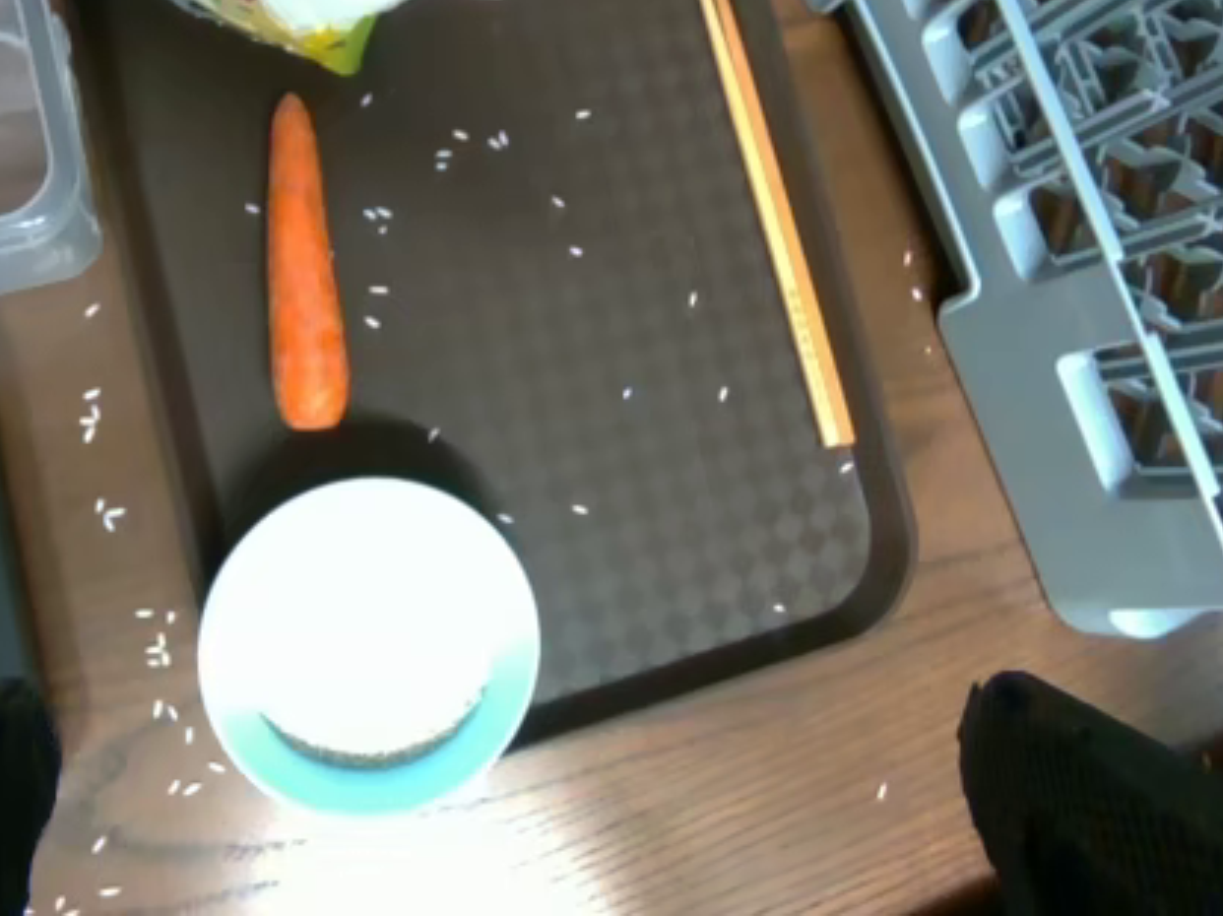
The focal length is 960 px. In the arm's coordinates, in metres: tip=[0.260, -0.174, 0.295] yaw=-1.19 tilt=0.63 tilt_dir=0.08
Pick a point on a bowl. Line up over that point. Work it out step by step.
Bowl: at (370, 562)
Where the gripper would land: (352, 575)
Gap right in the picture ≈ 0.007 m
Gap up in the picture ≈ 0.005 m
Picture right, in the arm's axes = (cos(yaw), sin(yaw)) = (cos(-1.19), sin(-1.19)) = (0.372, -0.928)
Picture up, in the arm's axes = (-sin(yaw), cos(yaw)) = (0.928, 0.372)
Move = gap right · picture right + gap up · picture up = 0.007 · (0.372, -0.928) + 0.005 · (0.928, 0.372) = (0.007, -0.005) m
Target = tip + move = (0.260, -0.174) + (0.007, -0.005) = (0.267, -0.179) m
Distance to move = √(0.007² + (-0.005)²) = 0.009 m
Already lined up (within 0.02 m)? 0.009 < 0.02, so yes
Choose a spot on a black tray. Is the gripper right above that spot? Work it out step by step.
Black tray: at (731, 562)
Where the gripper would land: (352, 575)
Gap right in the picture ≈ 0.163 m
Gap up in the picture ≈ 0.004 m
Picture right, in the arm's axes = (cos(yaw), sin(yaw)) = (cos(-1.19), sin(-1.19)) = (0.372, -0.928)
Picture up, in the arm's axes = (-sin(yaw), cos(yaw)) = (0.928, 0.372)
Move = gap right · picture right + gap up · picture up = 0.163 · (0.372, -0.928) + 0.004 · (0.928, 0.372) = (0.064, -0.150) m
Target = tip + move = (0.260, -0.174) + (0.064, -0.150) = (0.324, -0.324) m
Distance to move = √(0.064² + (-0.150)²) = 0.163 m
Lined up (within 0.02 m)? 0.163 ≥ 0.02, so no
